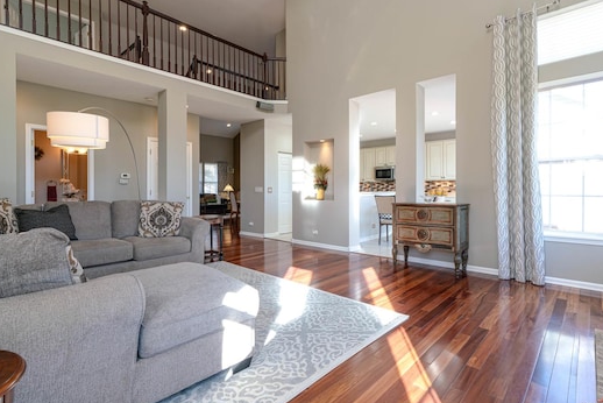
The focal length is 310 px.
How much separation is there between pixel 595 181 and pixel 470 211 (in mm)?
1290

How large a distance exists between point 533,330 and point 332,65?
4811 millimetres

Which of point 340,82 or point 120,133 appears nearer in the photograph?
point 340,82

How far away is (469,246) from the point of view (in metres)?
3.96

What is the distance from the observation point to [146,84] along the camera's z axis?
16.8 feet

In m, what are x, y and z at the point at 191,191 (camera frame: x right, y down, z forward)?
(-2.56, -0.25, 7.51)

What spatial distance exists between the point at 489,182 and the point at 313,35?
4.14m

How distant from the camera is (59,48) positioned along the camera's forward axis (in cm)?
436

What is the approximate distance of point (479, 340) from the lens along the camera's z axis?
218 cm

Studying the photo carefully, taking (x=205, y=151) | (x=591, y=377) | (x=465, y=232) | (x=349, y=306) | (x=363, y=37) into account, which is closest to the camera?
(x=591, y=377)

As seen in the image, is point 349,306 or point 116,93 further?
point 116,93

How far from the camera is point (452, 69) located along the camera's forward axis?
3979mm

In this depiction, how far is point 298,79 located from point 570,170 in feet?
15.1

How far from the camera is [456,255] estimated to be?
3.72 meters

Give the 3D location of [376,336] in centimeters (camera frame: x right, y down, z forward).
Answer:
(56, 99, 229)

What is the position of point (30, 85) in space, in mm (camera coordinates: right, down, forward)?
(-4559, -1974, 5508)

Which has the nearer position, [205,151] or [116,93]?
[116,93]

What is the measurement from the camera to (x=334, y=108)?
5.43 m

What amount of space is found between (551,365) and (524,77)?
9.93 feet

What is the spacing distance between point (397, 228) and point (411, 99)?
6.18ft

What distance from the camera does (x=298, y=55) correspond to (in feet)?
20.0

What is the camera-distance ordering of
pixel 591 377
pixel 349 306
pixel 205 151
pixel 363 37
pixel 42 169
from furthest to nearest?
1. pixel 205 151
2. pixel 42 169
3. pixel 363 37
4. pixel 349 306
5. pixel 591 377

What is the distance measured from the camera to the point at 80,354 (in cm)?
130
